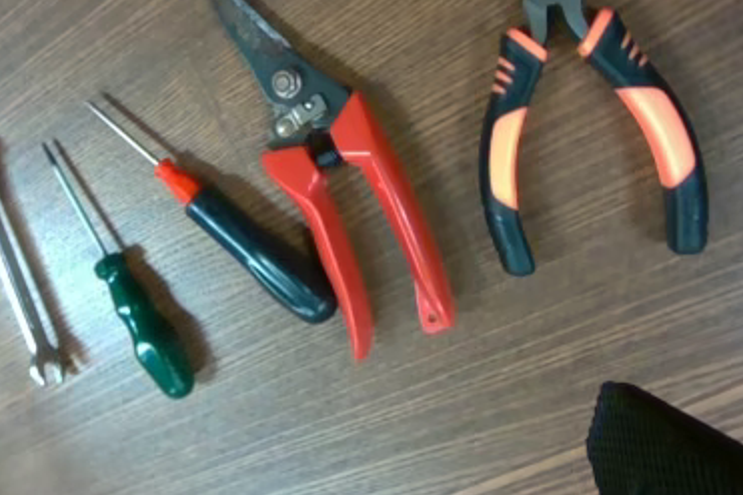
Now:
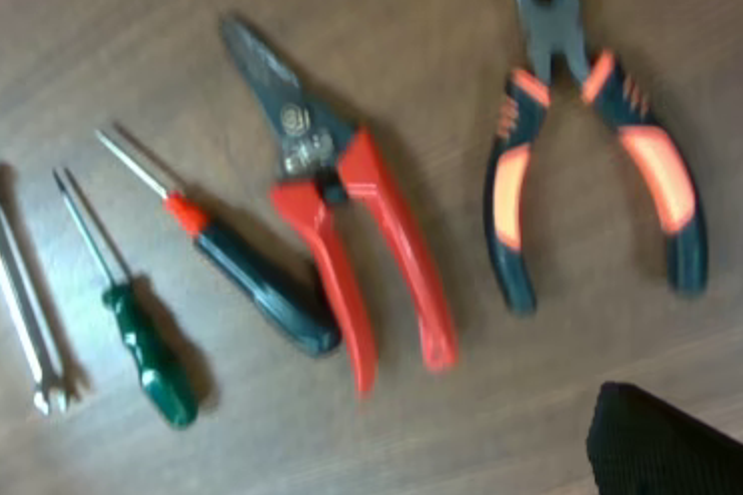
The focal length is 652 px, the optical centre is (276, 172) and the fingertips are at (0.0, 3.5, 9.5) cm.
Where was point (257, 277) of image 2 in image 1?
[250, 244]
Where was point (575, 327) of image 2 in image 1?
[573, 286]
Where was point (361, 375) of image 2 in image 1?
[357, 342]
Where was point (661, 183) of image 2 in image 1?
[660, 141]
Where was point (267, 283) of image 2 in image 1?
[260, 250]
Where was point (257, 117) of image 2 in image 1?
[247, 81]
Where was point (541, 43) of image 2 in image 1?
out of view
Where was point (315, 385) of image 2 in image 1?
[311, 351]
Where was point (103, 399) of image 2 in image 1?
[98, 370]
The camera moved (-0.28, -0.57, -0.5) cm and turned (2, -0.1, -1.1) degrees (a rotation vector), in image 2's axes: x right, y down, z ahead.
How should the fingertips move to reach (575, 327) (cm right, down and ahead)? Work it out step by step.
Same point in image 1: (573, 286)
Lens distortion: small
Corrected for the turn = (573, 286) rotated by (-2, 0.1, 1.1) degrees = (574, 315)
Parallax in y = 315 - 327 = -12 px
Pixels from centre = 315 - 172 = 143 px
Depth = (focal length * move down - pixels from centre * move ahead) / parallax = (652 * (-0.57) - 143 * (-0.5)) / (-12) = (-371.64 - (-71.5)) / (-12) = -300.14 / (-12) = 25.0 cm
Right of the camera = (x - centre x) * depth / focal length = (575 - 276) * 25.0 / 652 = 11.5 cm
Down from the camera = (y - centre y) * depth / focal length = (327 - 172) * 25.0 / 652 = 5.9 cm
From the fingertips = (right, down, depth) - fingertips = (11.5, 5.9, 25.0) - (0.0, 3.5, 9.5) = (11.5, 2.4, 15.5) cm
Is that point where the fingertips would close? no
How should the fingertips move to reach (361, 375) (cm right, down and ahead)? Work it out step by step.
Same point in image 1: (357, 342)
Lens distortion: small
Corrected for the turn = (357, 342) rotated by (-2, 0.1, 1.1) degrees = (355, 368)
Parallax in y = 368 - 375 = -7 px, too small to triangulate
Depth by eye: about 26.8 cm
Right of the camera = (x - centre x) * depth / focal length = (361 - 276) * 26.8 / 652 = 3.5 cm
Down from the camera = (y - centre y) * depth / focal length = (375 - 172) * 26.8 / 652 = 8.3 cm
From the fingertips = (right, down, depth) - fingertips = (3.5, 8.3, 26.8) - (0.0, 3.5, 9.5) = (3.5, 4.8, 17.3) cm
Is that point where the fingertips would close? no
